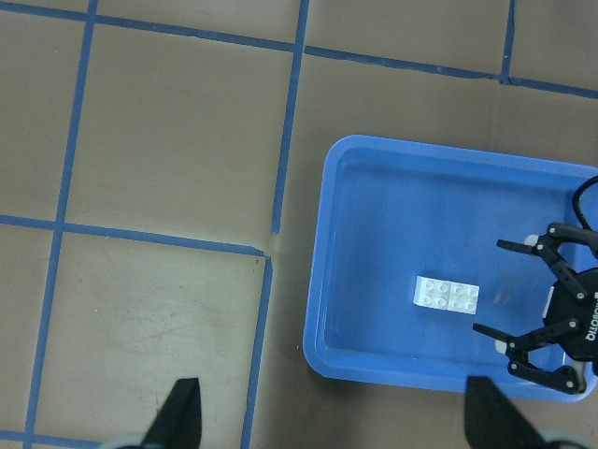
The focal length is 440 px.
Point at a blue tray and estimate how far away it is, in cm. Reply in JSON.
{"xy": [409, 210], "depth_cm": 49.3}
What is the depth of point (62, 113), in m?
0.470
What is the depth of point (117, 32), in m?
0.468
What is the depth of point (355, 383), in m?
0.483
